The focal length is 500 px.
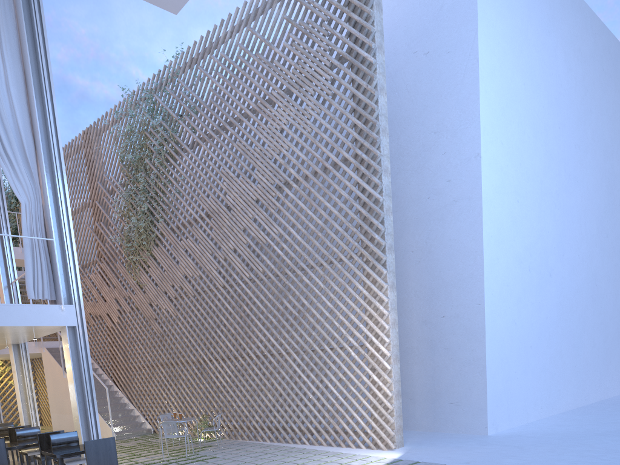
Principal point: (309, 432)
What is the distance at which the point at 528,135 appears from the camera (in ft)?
16.1

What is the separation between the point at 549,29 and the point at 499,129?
1.66 m

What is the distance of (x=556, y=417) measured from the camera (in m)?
5.50

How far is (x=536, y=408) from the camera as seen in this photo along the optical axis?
537 centimetres

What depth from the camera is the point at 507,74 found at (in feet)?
15.0

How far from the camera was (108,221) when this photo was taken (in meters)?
6.98

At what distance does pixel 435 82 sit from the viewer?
4549mm

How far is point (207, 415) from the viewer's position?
591 cm

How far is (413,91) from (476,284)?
1969 mm

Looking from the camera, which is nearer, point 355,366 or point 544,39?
point 355,366

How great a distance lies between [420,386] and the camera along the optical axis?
16.9 ft

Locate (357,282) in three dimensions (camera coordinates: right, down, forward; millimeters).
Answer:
(404, -1278, 4234)

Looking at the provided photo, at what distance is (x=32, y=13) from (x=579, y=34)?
18.4ft

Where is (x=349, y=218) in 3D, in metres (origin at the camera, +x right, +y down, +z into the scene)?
(0.44, -2.37, 5.51)

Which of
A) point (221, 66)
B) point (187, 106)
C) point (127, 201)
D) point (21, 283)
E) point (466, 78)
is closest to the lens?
point (466, 78)

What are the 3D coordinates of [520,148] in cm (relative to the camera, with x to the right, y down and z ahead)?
(203, -275, 481)

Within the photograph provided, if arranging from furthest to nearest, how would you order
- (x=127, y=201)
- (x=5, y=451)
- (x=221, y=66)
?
(x=127, y=201)
(x=221, y=66)
(x=5, y=451)

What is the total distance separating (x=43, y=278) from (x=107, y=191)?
344 centimetres

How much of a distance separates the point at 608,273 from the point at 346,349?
4500 millimetres

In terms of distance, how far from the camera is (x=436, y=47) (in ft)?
14.7

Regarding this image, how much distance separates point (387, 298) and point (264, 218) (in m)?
1.62

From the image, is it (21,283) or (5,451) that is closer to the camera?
(5,451)

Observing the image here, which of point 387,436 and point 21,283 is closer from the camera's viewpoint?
point 387,436
